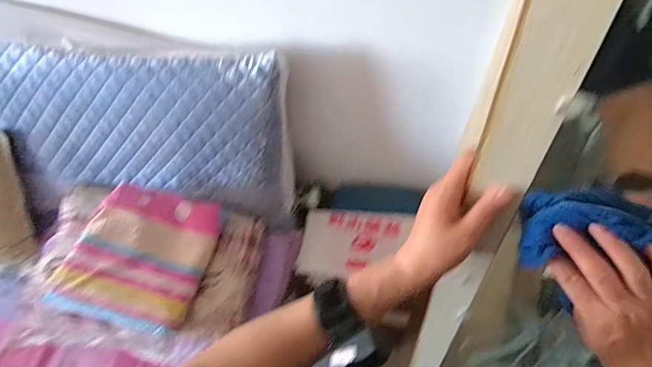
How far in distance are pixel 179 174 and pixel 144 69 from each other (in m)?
0.264

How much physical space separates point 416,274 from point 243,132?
693 mm

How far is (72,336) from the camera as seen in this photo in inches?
40.54

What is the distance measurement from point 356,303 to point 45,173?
1014 mm

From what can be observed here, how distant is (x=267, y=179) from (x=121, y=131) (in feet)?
1.179

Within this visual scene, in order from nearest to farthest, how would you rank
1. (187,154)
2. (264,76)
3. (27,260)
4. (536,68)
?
1. (536,68)
2. (264,76)
3. (187,154)
4. (27,260)

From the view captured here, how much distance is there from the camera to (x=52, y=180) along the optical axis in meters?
1.093

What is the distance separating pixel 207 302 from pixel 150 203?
0.267 metres

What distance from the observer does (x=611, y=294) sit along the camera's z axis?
357 millimetres

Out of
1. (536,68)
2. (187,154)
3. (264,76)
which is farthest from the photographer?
(187,154)

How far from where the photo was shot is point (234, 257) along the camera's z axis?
1010 millimetres

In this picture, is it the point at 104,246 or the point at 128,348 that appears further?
the point at 128,348

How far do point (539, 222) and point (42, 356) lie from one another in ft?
3.929

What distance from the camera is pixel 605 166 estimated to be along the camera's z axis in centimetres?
55.9

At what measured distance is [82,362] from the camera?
3.407 feet

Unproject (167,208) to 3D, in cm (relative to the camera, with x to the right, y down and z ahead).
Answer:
(-37.6, 5.9, 101.5)

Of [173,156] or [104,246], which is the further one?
[173,156]

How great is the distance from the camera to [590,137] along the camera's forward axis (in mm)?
588

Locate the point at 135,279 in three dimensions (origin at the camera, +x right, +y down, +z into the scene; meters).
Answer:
(-0.411, 0.207, 0.924)

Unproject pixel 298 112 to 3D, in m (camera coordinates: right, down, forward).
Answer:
(-0.083, -0.210, 1.273)

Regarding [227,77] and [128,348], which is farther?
[128,348]

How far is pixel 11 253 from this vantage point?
47.26 inches

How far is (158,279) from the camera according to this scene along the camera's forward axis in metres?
0.935
